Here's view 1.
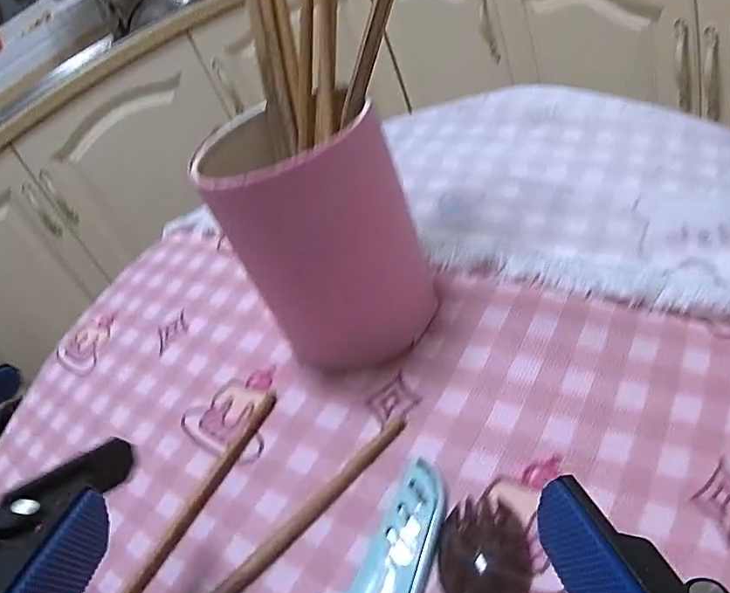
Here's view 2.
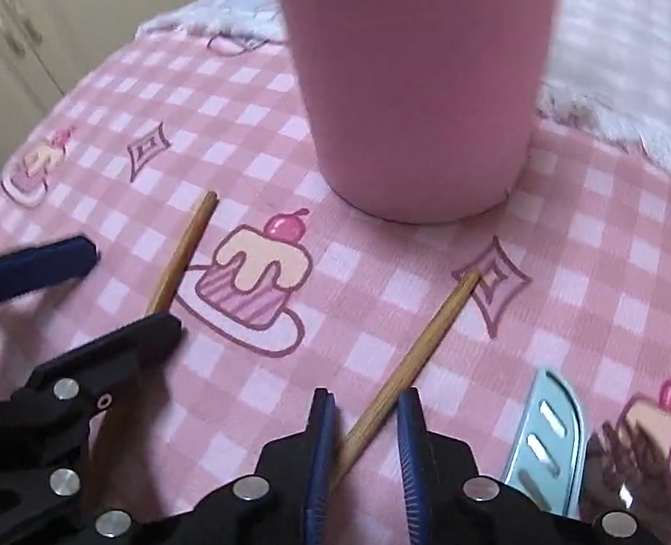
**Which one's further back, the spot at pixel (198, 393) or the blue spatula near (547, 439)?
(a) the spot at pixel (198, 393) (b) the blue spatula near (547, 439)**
a

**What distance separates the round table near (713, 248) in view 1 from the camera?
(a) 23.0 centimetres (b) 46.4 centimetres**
a

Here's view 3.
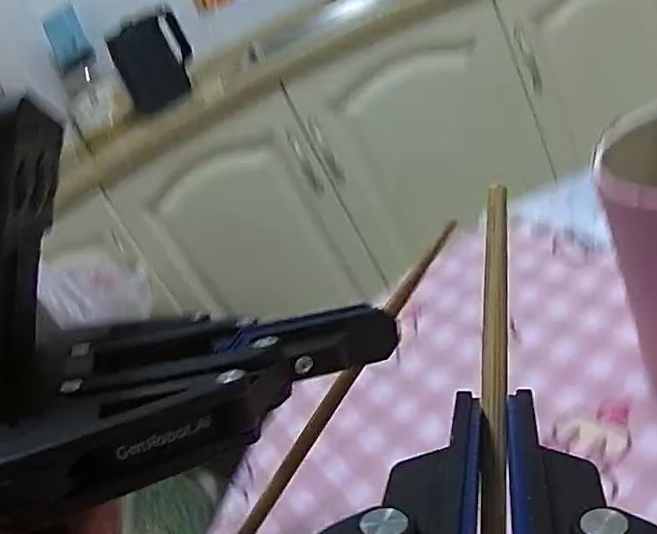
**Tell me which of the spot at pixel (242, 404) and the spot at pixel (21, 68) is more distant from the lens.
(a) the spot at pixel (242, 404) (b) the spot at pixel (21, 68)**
b

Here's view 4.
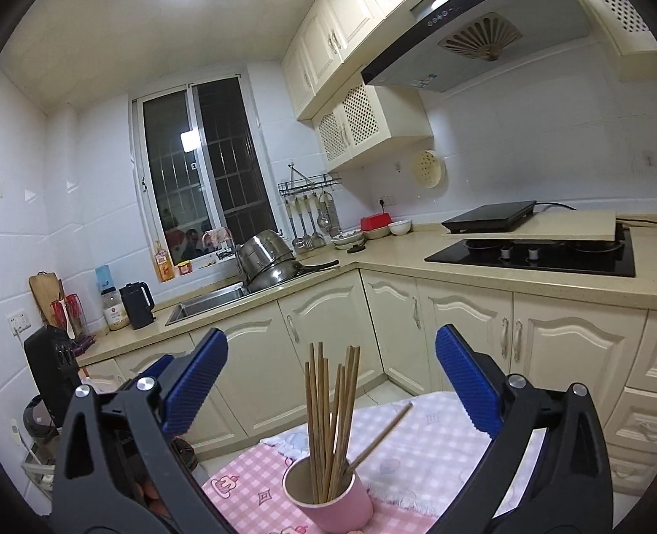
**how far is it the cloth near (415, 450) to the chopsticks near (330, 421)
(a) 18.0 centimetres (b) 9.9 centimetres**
a

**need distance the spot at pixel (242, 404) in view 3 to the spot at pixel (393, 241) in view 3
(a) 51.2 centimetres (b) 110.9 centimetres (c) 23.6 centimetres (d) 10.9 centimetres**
b

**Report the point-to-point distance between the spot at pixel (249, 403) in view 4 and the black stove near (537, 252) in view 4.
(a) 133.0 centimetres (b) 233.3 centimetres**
a

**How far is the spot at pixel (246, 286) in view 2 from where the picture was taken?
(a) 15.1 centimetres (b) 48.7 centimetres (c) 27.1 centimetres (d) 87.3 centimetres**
a

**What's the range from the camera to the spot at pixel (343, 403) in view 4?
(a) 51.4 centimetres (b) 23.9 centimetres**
b

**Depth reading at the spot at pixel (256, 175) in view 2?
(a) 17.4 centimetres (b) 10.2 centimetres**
a

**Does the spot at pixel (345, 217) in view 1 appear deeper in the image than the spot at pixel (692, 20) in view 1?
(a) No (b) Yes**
a

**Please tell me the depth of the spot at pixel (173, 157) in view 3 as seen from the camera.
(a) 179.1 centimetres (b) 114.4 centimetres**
b

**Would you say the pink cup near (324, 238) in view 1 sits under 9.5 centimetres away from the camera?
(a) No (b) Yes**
a

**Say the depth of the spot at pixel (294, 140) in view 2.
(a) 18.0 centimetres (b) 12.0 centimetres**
a

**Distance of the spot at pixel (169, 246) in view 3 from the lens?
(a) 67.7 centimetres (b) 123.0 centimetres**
b

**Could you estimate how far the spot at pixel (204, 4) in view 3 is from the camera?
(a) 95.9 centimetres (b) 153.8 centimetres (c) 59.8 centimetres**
b

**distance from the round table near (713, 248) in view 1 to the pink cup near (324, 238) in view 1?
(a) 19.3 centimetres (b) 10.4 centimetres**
a

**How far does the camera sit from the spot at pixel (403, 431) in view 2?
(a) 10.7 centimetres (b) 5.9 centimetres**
a

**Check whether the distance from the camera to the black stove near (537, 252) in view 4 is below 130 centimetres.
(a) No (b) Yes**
b

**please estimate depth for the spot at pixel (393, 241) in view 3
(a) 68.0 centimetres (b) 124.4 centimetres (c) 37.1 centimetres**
b

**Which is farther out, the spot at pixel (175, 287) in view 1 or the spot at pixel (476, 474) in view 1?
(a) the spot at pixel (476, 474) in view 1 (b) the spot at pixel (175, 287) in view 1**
b

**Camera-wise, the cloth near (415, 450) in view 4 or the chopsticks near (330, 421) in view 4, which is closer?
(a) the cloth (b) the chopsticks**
b

